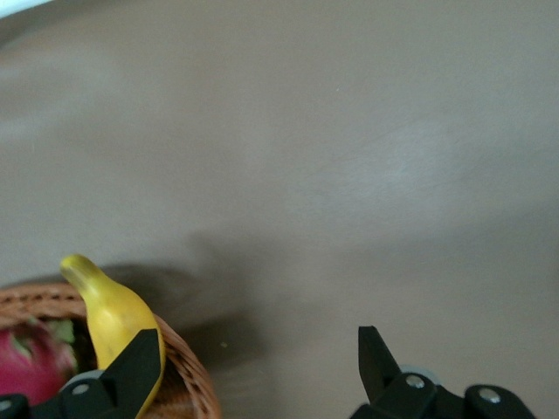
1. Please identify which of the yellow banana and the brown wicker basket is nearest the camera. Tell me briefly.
The yellow banana, it seems.
